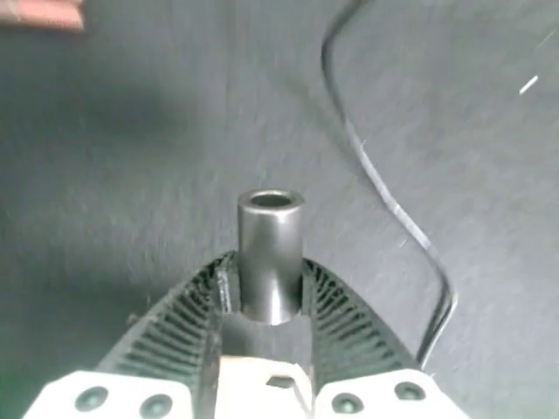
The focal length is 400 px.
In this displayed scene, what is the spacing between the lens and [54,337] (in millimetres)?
218

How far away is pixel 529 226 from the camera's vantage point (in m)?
0.22

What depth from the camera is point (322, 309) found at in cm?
10.3

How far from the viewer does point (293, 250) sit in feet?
0.38

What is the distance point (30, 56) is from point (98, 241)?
3.91 inches

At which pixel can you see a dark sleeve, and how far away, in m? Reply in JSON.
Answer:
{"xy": [272, 235], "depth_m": 0.111}

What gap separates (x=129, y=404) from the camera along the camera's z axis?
0.234ft

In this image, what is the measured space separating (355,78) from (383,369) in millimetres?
161

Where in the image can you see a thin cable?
(393, 202)

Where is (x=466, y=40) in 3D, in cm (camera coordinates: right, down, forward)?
(9.9, -8.5, 20.7)

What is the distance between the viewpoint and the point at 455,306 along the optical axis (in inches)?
8.87

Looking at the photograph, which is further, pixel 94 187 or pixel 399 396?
pixel 94 187

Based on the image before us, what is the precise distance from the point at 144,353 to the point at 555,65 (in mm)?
240

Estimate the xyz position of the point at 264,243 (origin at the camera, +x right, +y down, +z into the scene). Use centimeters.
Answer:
(-0.3, 1.1, 11.2)

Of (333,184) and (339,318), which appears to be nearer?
(339,318)

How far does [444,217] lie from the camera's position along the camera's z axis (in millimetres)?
219

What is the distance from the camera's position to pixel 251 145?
0.21 m
